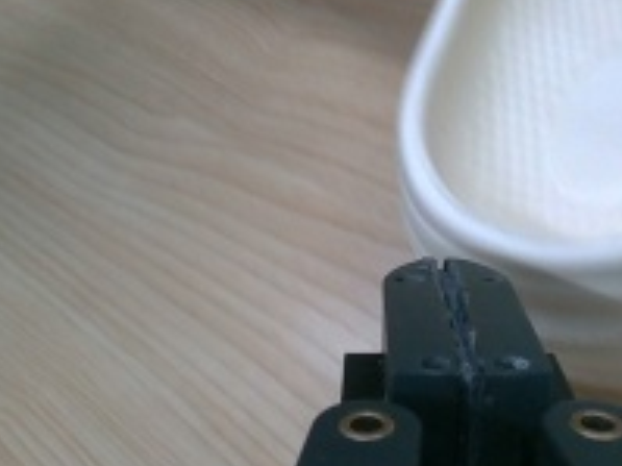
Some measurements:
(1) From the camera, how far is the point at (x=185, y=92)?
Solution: 0.265m.
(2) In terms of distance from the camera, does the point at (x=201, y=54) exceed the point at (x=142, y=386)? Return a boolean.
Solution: True
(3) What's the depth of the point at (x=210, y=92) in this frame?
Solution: Somewhere near 0.259m.
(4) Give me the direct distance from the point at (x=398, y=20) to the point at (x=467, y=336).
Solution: ~0.179m
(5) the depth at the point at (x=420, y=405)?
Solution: Somewhere near 0.076m.
